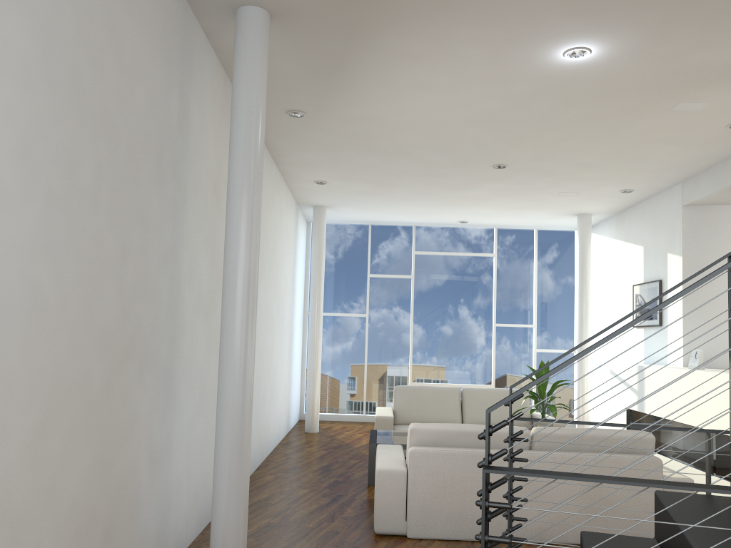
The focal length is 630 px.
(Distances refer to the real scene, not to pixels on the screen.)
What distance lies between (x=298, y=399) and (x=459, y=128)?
4.29 m

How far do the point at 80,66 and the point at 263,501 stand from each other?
9.21 feet

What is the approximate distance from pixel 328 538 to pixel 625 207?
188 inches

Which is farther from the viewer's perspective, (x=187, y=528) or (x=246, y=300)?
(x=187, y=528)

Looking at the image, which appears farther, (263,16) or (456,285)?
(456,285)

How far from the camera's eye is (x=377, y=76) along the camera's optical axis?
340 centimetres

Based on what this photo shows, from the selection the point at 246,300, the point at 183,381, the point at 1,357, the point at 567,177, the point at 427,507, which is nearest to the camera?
the point at 1,357

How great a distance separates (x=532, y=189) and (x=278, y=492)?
350 centimetres

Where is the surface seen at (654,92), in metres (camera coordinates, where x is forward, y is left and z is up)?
(3.50, -1.60, 1.10)

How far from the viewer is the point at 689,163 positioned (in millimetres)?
4805

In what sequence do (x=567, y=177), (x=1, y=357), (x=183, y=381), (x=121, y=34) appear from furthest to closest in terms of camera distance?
(x=567, y=177) → (x=183, y=381) → (x=121, y=34) → (x=1, y=357)

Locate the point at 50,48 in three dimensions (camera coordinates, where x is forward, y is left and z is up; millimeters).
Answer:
(1583, 788, 605)

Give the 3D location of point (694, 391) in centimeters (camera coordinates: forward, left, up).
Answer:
(445, -232, -71)

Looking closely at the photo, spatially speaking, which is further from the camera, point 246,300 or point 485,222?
point 485,222

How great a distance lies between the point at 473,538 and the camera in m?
3.17

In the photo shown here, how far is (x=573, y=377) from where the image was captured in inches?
303

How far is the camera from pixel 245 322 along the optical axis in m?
2.62

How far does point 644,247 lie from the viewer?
6.05 meters

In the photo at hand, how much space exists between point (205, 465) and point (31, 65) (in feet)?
7.41

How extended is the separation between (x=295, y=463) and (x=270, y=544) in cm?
197

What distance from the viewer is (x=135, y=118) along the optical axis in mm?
2153

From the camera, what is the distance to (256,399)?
4653 mm

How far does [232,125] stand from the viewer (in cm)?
270
